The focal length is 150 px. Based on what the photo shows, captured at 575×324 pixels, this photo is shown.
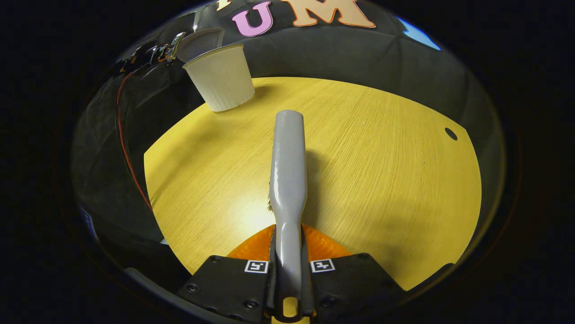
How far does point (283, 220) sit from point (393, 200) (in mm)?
137

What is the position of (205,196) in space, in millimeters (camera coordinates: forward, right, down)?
(182, -120, 51)

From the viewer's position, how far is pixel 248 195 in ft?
0.574

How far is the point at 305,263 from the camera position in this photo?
73 millimetres

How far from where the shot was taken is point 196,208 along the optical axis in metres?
0.172

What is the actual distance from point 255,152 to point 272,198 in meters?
0.126

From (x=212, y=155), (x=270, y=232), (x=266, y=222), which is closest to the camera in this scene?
(x=270, y=232)

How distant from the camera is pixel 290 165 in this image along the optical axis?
0.383 ft

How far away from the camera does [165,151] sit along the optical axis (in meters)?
0.279

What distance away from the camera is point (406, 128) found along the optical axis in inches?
7.92

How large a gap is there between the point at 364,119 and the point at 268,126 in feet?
0.578

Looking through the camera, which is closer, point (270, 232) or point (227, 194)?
point (270, 232)

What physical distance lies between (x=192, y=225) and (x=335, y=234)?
7.35 inches

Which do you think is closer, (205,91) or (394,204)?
(394,204)

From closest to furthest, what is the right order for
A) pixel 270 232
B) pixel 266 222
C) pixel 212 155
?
pixel 270 232, pixel 266 222, pixel 212 155

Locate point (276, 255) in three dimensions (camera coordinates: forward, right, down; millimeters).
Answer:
(85, -8, 73)

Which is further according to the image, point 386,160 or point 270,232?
point 386,160

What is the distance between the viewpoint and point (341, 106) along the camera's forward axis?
25.8cm

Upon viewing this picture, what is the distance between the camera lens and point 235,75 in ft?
0.821

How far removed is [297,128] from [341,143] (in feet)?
0.320

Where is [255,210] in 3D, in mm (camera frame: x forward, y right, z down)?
(160, -38, 60)

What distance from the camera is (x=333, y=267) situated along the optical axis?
0.199ft

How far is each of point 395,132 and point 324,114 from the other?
13.8cm
